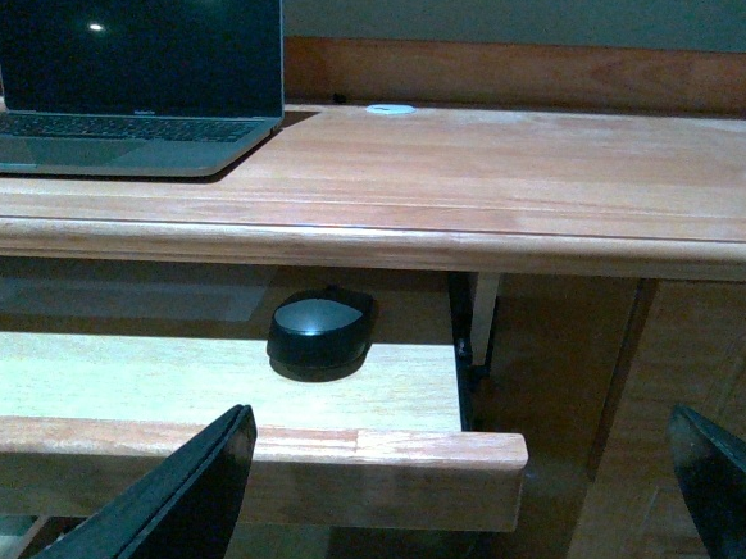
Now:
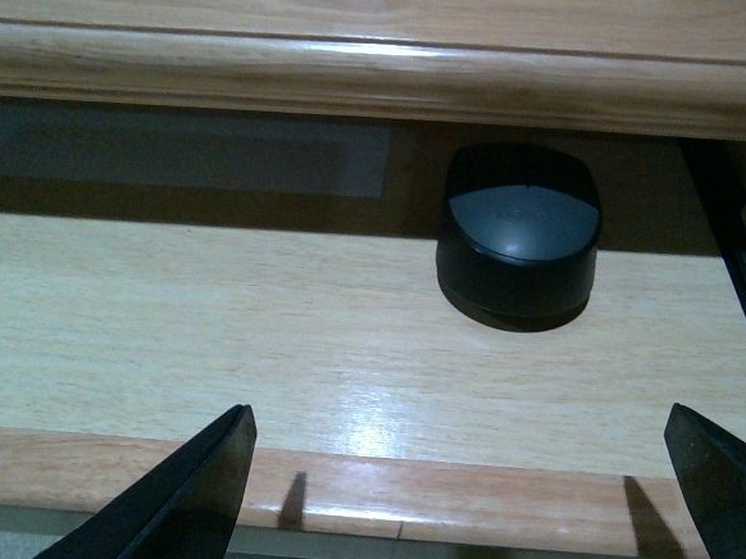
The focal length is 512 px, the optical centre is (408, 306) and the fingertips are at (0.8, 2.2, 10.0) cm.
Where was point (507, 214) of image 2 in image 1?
[302, 313]
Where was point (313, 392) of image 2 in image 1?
[172, 412]
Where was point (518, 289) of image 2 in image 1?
[306, 352]
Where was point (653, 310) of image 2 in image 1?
[398, 371]
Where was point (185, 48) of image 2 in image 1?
[128, 227]
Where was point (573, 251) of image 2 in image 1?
[337, 329]
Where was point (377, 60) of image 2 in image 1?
[225, 232]
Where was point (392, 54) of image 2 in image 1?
[233, 229]
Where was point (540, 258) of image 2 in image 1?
[316, 332]
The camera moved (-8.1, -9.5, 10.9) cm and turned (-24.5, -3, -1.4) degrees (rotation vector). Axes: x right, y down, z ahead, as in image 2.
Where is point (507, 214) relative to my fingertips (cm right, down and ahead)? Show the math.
Match in image 1: (302, 313)
Lens distortion: small
With the camera's turn undone = (302, 313) rotated by (24.5, 3, 1.4) degrees = (324, 80)
Disparity in x = 324 - 507 = -183 px
Pixels from centre = 324 - 408 = -84 px
Depth = (focal length × move right - pixels from centre × move ahead) / disparity = (512 × (-8.1) - (-84) × 10.9) / (-183) = (-4147.2 - (-915.6)) / (-183) = -3231.6 / (-183) = 17.7 cm
Right of the camera = (x - centre x) × depth / focal length = (507 - 408) × 17.7 / 512 = 3.4 cm
Down from the camera = (y - centre y) × depth / focal length = (214 - 306) × 17.7 / 512 = -3.2 cm
From the fingertips = (right, down, depth) - fingertips = (3.4, -3.2, 17.7) - (0.8, 2.2, 10.0) = (2.6, -5.4, 7.7) cm
Would closing now pinch that exact spot? no
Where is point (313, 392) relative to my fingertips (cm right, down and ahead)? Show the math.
Match in image 1: (172, 412)
Lens distortion: small
With the camera's turn undone = (172, 412) rotated by (24.5, 3, 1.4) degrees = (203, 184)
Disparity in y = 184 - 392 = -208 px
Pixels from centre = 184 - 306 = -122 px
Depth = (focal length × move down - pixels from centre × move ahead) / disparity = (512 × (-9.5) - (-122) × 10.9) / (-208) = (-4864 - (-1329.8)) / (-208) = -3534.2 / (-208) = 17.0 cm
Right of the camera = (x - centre x) × depth / focal length = (313 - 408) × 17.0 / 512 = -3.2 cm
Down from the camera = (y - centre y) × depth / focal length = (392 - 306) × 17.0 / 512 = 2.9 cm
From the fingertips = (right, down, depth) - fingertips = (-3.2, 2.9, 17.0) - (0.8, 2.2, 10.0) = (-4.0, 0.7, 7.0) cm
Would closing now pinch that exact spot? no
